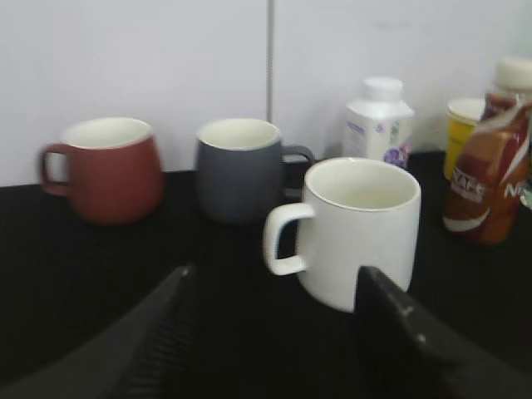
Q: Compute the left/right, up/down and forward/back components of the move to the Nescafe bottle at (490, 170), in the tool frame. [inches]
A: right by 7.2, then down by 1.4, then forward by 8.9
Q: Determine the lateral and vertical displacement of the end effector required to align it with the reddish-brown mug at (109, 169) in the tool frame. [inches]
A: left by 5.7, then down by 1.6
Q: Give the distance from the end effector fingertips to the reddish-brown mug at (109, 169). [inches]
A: 11.4
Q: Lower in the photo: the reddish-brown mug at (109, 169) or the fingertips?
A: the fingertips
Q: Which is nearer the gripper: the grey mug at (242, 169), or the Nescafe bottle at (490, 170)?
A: grey mug
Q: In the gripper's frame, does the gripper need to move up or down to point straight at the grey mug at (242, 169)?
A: down
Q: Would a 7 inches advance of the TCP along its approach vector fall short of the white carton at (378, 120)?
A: yes
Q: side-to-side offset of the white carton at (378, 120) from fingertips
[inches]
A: right by 4.2
